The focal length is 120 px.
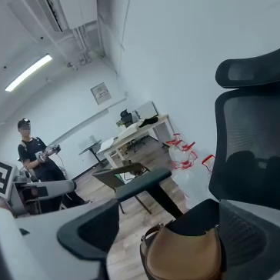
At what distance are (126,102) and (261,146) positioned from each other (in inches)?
151.18

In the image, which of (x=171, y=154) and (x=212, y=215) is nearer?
(x=212, y=215)

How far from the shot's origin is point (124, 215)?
4.329 ft

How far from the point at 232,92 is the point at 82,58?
3.99 metres

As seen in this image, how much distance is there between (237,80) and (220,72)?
84 mm

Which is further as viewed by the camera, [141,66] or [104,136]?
[104,136]

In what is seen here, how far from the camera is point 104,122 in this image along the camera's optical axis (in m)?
3.74

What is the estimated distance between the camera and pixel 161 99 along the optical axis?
1.42 meters

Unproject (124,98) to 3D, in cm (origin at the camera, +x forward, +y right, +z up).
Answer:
(376.8, -51.6, 134.0)

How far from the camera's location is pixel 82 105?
3.53 m

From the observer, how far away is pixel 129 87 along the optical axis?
2.72 metres

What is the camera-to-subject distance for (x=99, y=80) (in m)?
3.52

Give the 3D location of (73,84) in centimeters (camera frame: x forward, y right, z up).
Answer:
(335.9, -213.0, 171.0)

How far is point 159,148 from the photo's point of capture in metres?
2.63

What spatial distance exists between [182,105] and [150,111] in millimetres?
859

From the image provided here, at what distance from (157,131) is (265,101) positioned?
199.8cm

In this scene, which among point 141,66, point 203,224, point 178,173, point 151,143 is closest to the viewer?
point 203,224

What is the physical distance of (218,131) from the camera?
48.8 cm

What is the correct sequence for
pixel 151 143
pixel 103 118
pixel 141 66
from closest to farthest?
pixel 141 66, pixel 151 143, pixel 103 118

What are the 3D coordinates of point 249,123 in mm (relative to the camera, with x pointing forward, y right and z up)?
(337, 435, 73)

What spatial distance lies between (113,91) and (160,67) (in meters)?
2.94

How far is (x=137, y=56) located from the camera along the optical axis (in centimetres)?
142.9
